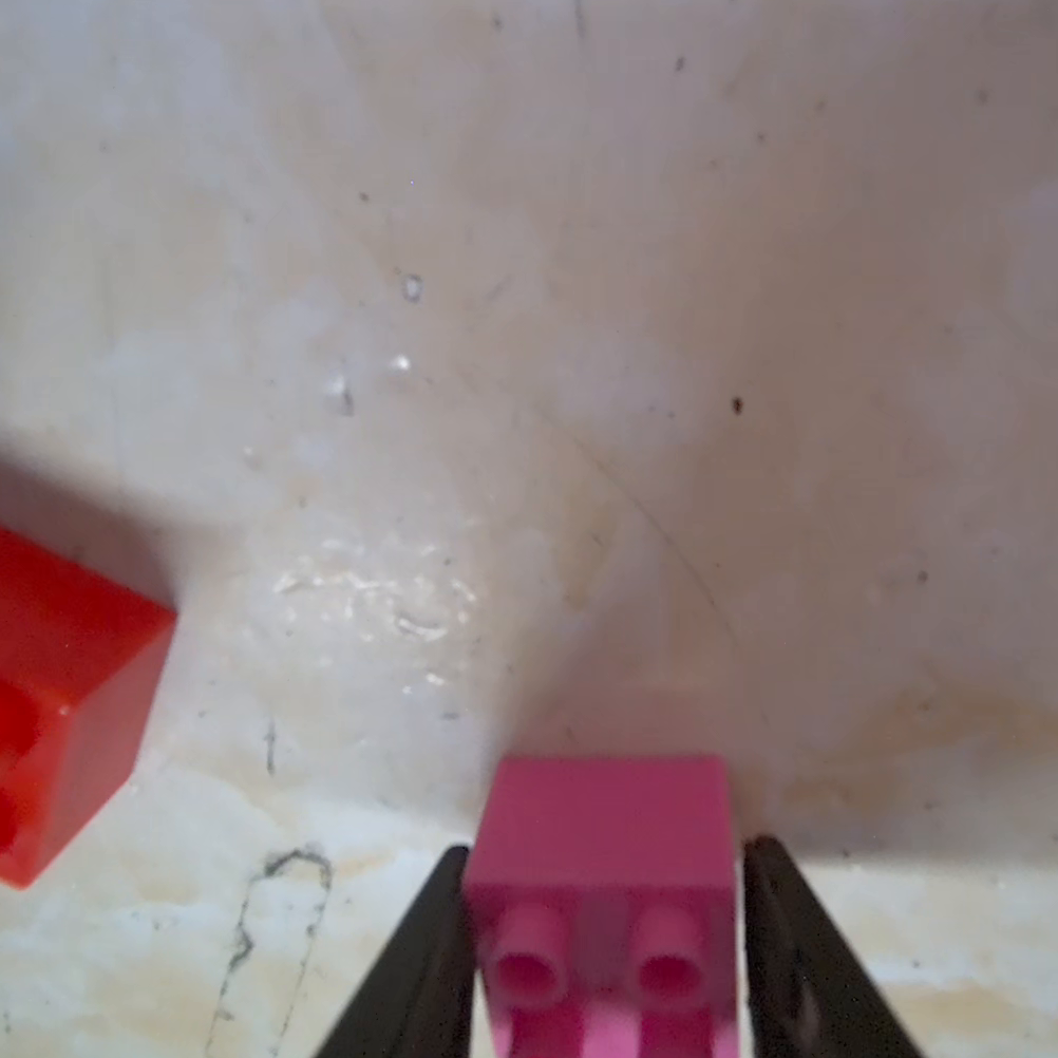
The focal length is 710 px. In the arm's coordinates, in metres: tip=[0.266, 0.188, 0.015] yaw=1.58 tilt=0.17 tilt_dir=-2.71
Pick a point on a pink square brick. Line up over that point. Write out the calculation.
Pink square brick: at (602, 870)
Where the gripper would land: (601, 898)
Error right in the image ≈ 0.000 m
Error up in the image ≈ 0.013 m
Image right, in the arm's axes = (cos(yaw), sin(yaw)) = (cos(1.58), sin(1.58)) = (-0.009, 1.000)
Image up, in the arm's axes = (-sin(yaw), cos(yaw)) = (-1.000, -0.009)
Move = error right * image right + error up * image up = 0.000 * (-0.009, 1.000) + 0.013 * (-1.000, -0.009) = (-0.013, 0.000) m
New position = tip + move = (0.266, 0.188) + (-0.013, 0.000) = (0.253, 0.188) m
Length of the move = sqrt((-0.013)^2 + 0.000^2) = 0.013 m
Lined up before the move (within 0.02 m)? 0.013 < 0.02, so yes
